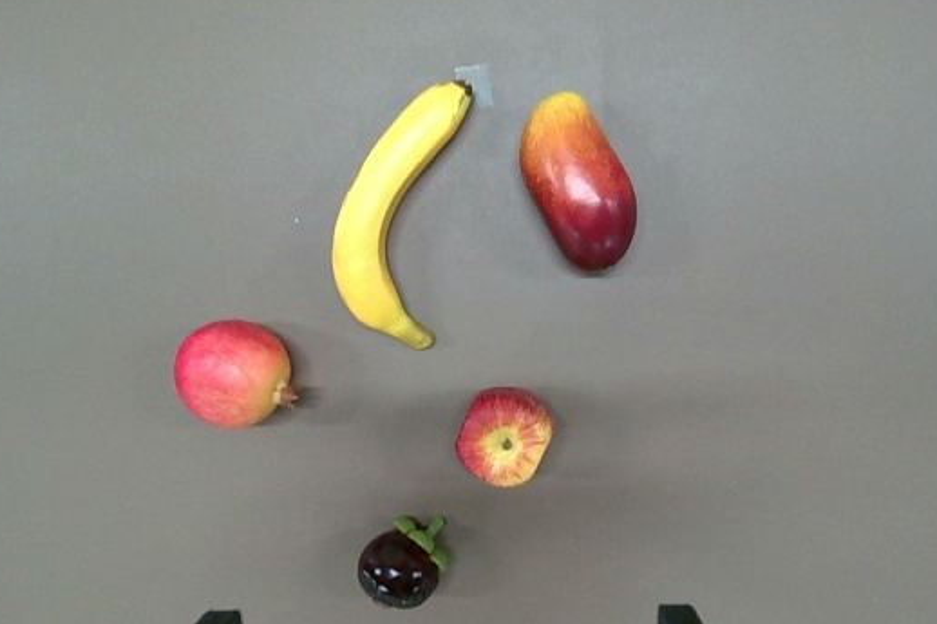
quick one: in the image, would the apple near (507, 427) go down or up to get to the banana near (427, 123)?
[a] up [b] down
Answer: a
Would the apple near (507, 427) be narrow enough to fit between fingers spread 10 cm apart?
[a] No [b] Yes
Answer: b
